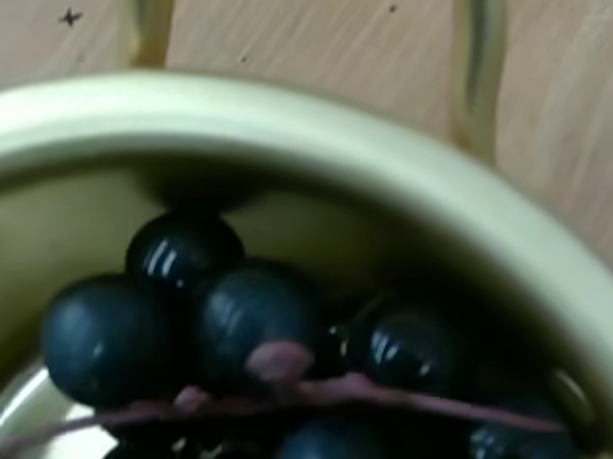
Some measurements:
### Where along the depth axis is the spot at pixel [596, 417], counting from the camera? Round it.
Around 10 cm.

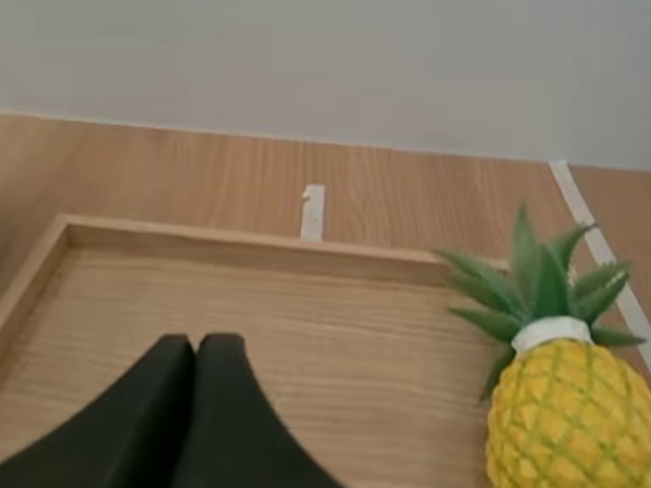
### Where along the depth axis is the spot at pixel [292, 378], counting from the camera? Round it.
Around 30 cm.

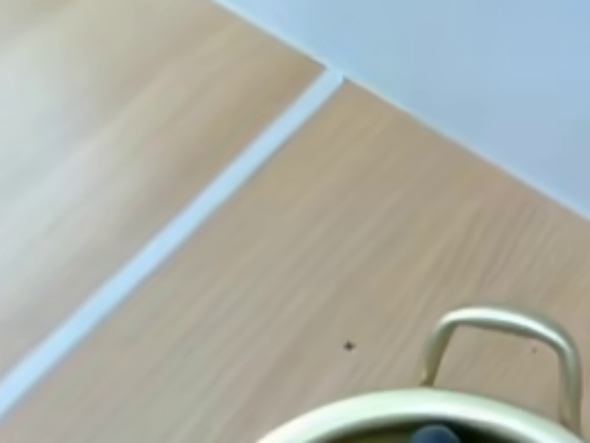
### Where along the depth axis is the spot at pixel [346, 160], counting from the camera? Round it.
Around 33 cm.

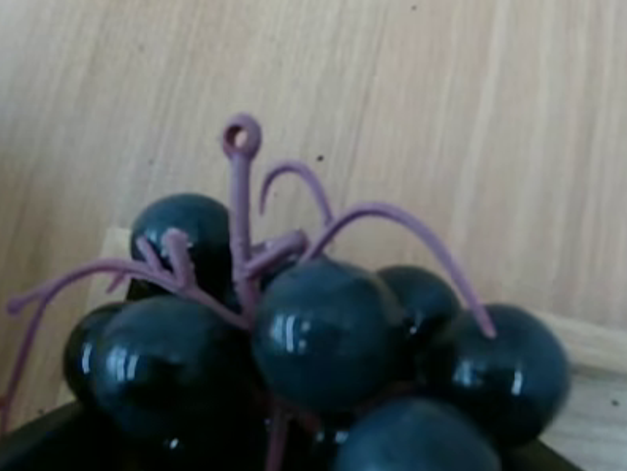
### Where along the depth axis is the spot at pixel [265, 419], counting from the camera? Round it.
Around 9 cm.

